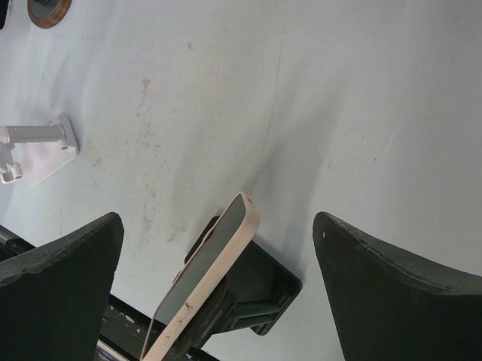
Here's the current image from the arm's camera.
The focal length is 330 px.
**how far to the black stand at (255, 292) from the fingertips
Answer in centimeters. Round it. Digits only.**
18

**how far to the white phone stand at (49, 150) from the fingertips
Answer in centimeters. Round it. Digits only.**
39

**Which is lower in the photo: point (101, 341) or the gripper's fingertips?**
point (101, 341)

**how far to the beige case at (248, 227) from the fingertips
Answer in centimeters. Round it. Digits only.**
8

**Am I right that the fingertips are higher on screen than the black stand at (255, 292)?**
yes

